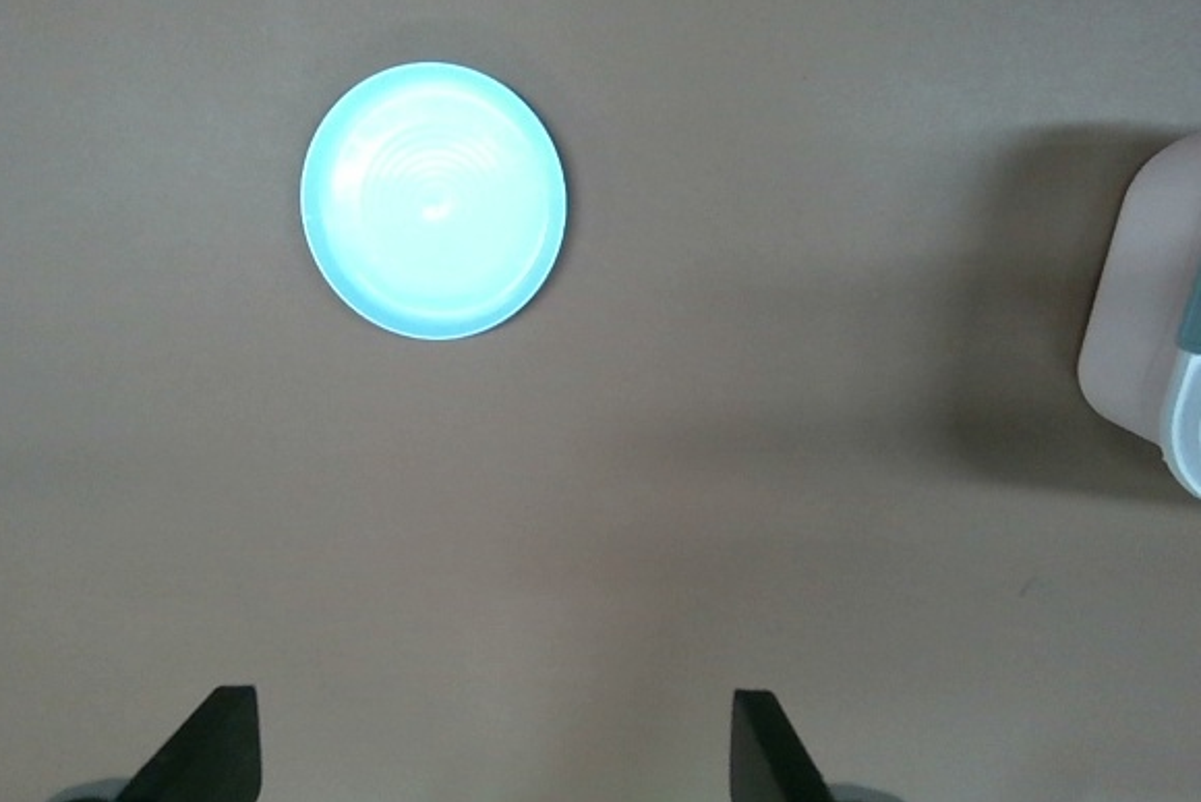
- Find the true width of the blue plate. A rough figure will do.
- Measured across, the blue plate comes to 18 cm.
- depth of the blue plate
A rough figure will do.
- The blue plate appears at a camera distance of 56 cm.
